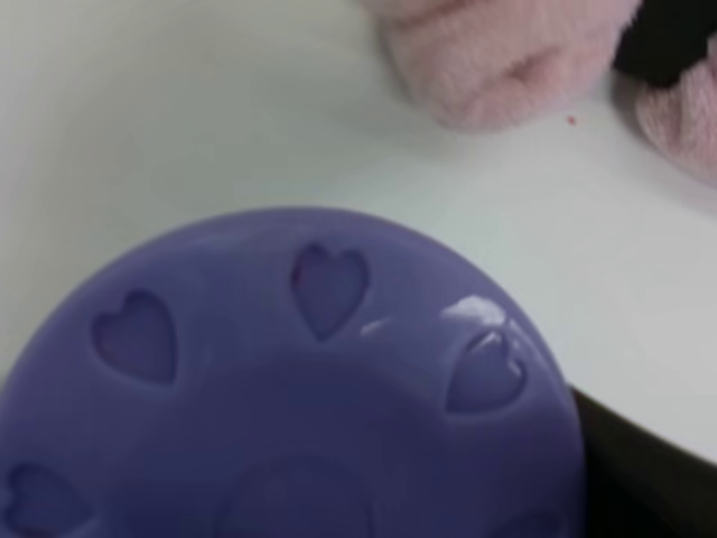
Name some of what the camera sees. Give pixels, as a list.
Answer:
- lilac lid [292, 392]

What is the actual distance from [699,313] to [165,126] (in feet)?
0.694

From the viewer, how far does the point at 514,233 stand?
0.827 ft

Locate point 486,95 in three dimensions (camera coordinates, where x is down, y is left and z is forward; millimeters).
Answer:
(-55, -41, 210)

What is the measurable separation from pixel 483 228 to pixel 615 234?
1.86 inches

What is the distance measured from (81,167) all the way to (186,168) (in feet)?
0.139

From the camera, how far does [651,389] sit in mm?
246

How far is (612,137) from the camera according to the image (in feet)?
0.815

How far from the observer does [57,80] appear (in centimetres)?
27.0

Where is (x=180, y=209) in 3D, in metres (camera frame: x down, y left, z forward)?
(-0.025, 0.069, 0.265)

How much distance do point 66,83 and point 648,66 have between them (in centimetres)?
21.4

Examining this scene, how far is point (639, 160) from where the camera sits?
24.7 centimetres

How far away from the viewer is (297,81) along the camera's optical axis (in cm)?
26.1

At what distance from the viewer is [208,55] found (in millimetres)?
264

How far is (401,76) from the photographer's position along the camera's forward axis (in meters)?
0.256
